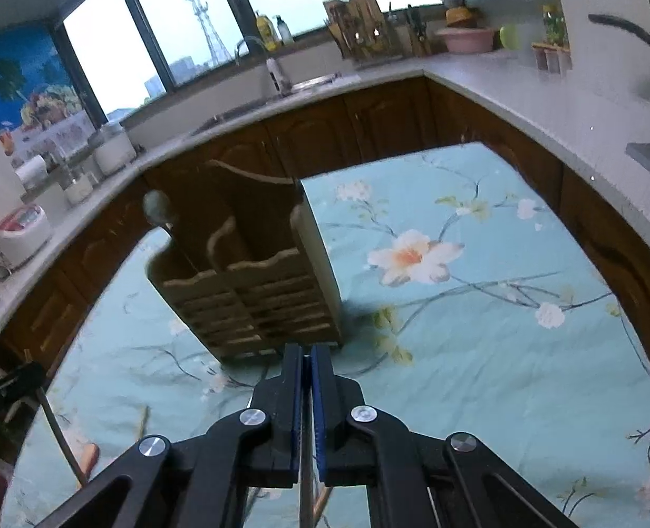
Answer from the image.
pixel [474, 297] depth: 296 mm
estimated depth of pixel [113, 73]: 1661 mm
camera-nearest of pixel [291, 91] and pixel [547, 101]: Pixel [547, 101]
